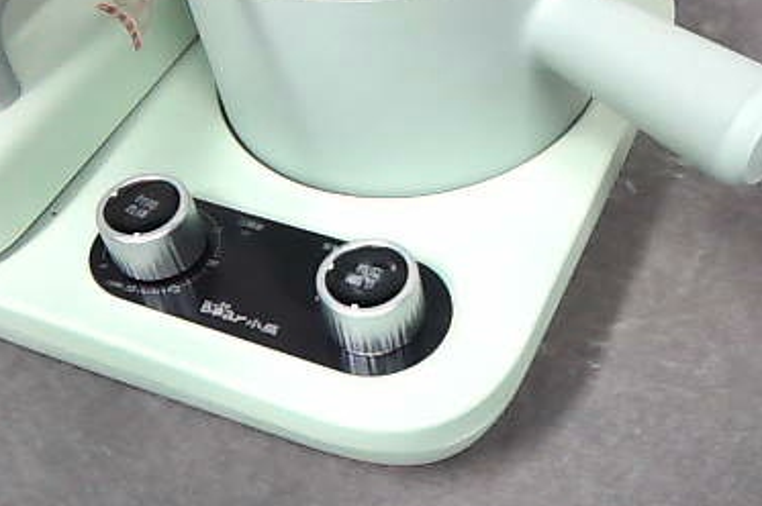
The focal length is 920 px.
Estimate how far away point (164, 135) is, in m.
0.365
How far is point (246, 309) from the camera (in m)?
0.311
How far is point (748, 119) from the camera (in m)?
0.246
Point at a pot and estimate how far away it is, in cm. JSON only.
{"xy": [401, 82], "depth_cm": 29.1}
